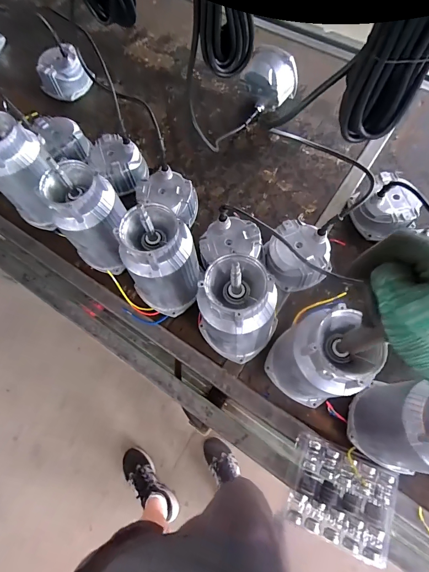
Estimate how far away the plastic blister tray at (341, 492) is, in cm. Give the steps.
Opposite edges: (300, 434), (385, 567)
True span ≈ 25.5 cm
Span in the image = √((385 - 300)² + (567 - 434)²) = 158 px
Focal length ≈ 310 px
Depth = focal length · true span / span in the image = 310 · 25.5 / 158 = 50.0 cm
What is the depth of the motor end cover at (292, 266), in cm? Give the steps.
Opposite edges: (297, 219), (297, 292)
True span ≈ 14.8 cm
Span in the image = 292 - 219 = 73 px
Depth = focal length · true span / span in the image = 310 · 14.8 / 73 = 62.8 cm
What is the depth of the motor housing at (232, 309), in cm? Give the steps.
Opposite edges: (237, 254), (237, 363)
True span ≈ 18.4 cm
Span in the image = 363 - 254 = 109 px
Depth = focal length · true span / span in the image = 310 · 18.4 / 109 = 52.3 cm
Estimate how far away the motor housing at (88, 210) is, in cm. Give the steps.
Opposite edges: (47, 171), (123, 271)
True span ≈ 23.6 cm
Span in the image = √((123 - 47)² + (271 - 171)²) = 126 px
Depth = focal length · true span / span in the image = 310 · 23.6 / 126 = 58.1 cm
